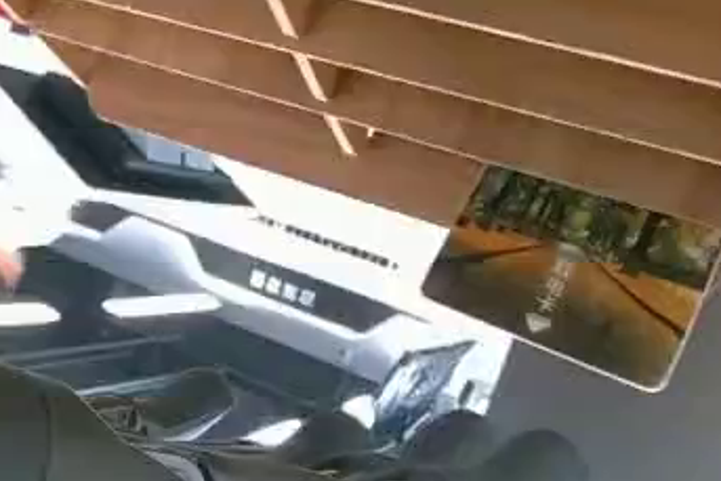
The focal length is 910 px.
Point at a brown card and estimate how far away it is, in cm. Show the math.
Location: (583, 269)
Opposite edges: (460, 219), (694, 315)
Span in pixels = sqrt((694 - 460)**2 + (315 - 219)**2) = 253 px
Physical span ~ 5.3 cm
Distance from the camera = focal length * physical span / span in pixels = 910 * 5.3 / 253 = 19.1 cm
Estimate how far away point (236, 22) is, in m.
0.21
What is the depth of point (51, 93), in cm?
142.8
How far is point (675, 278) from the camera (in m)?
0.18
